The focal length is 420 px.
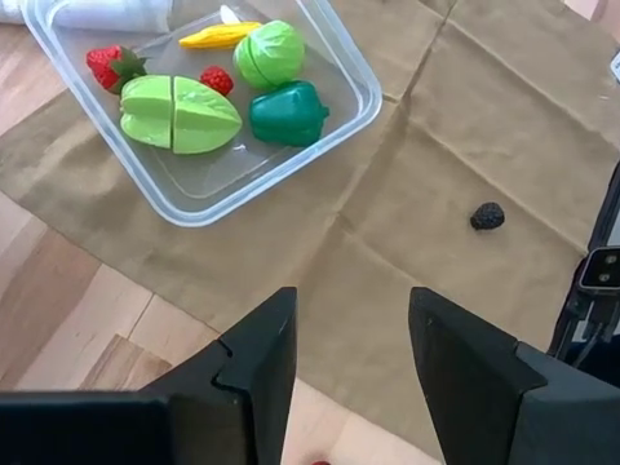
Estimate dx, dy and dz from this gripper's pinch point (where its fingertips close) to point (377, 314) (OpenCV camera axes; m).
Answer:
(0.040, 0.045, 0.220)

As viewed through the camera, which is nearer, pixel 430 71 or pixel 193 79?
pixel 193 79

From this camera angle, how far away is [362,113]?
29.9 centimetres

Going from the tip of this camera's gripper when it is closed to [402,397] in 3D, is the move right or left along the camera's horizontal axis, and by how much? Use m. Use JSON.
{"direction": "right", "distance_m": 0.059}

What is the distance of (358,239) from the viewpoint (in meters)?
0.334

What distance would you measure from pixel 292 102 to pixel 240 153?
56 mm

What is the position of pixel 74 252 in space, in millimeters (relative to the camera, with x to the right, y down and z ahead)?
(-158, 14, 285)

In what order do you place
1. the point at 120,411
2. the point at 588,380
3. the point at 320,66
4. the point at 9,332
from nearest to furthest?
the point at 120,411
the point at 588,380
the point at 9,332
the point at 320,66

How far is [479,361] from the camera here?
2.69 inches

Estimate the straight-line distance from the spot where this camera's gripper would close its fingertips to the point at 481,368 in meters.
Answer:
0.044

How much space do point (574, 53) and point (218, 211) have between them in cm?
41.1

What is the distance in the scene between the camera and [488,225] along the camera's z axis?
35.5cm

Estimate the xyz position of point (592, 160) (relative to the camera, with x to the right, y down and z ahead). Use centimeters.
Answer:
(28.3, -7.2, 40.8)

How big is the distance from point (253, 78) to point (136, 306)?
18.2cm

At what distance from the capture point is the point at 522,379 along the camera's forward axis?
6.0 cm

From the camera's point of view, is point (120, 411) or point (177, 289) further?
point (177, 289)

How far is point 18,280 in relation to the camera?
0.899 ft

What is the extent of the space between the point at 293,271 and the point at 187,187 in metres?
0.099

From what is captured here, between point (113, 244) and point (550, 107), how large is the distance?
0.413m

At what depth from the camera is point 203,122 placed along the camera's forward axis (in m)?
0.286

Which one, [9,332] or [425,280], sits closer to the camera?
[9,332]

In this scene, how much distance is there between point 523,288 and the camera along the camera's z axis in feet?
1.202

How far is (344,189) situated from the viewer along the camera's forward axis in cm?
33.8

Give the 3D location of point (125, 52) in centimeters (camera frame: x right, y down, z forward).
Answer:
(-12.3, -12.0, 28.3)

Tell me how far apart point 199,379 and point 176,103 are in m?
0.252

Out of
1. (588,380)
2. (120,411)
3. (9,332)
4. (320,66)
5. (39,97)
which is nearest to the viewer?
(120,411)

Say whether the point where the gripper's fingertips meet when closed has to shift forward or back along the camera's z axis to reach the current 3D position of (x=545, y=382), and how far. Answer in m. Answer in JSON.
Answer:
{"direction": "back", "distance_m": 0.050}
